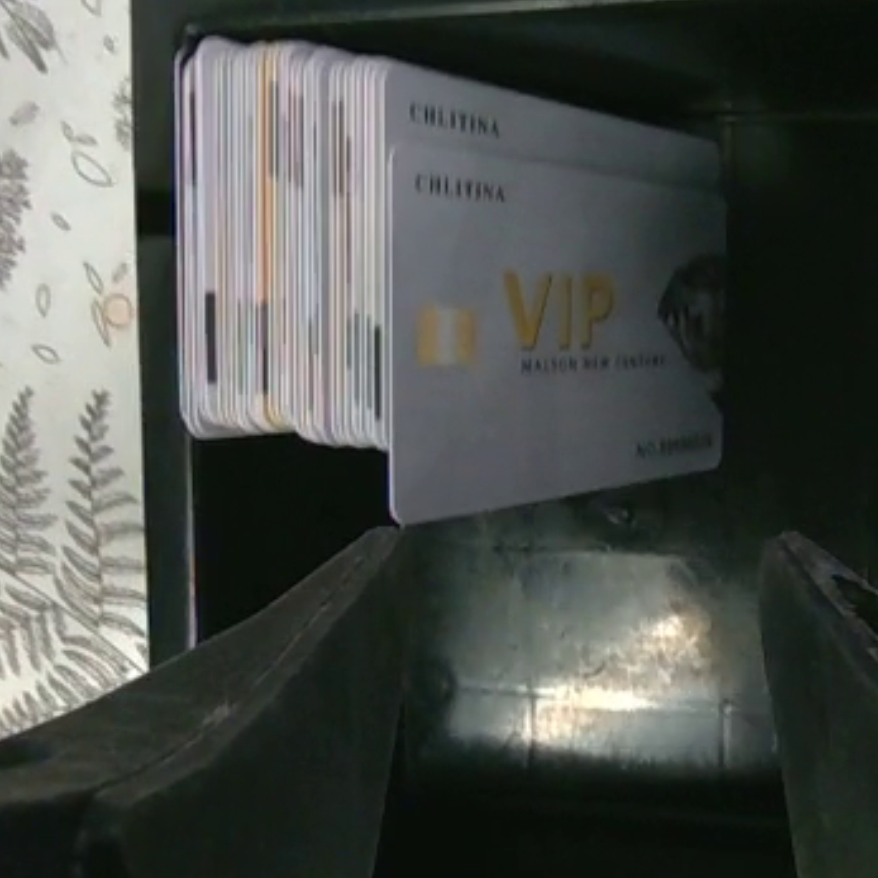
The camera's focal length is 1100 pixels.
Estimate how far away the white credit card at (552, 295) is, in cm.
17.6
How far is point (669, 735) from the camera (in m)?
0.227
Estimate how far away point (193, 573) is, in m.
0.161
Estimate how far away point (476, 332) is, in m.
0.163
